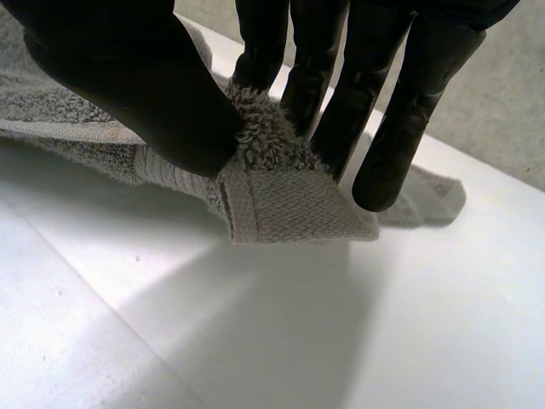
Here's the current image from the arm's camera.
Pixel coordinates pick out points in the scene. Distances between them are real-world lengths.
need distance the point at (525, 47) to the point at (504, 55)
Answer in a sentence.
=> The distance from the point at (525, 47) to the point at (504, 55) is 0.024 metres.
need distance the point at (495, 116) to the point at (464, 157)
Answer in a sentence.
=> The distance from the point at (495, 116) to the point at (464, 157) is 0.070 metres.
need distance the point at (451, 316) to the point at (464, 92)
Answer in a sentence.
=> The distance from the point at (451, 316) to the point at (464, 92) is 0.379 metres.
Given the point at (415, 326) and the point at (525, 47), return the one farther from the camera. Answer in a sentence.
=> Between the point at (415, 326) and the point at (525, 47), the greater distance from the camera belongs to the point at (525, 47).
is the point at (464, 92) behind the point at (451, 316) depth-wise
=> yes
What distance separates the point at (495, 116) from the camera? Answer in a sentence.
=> The camera sees the point at (495, 116) at a depth of 0.489 metres.
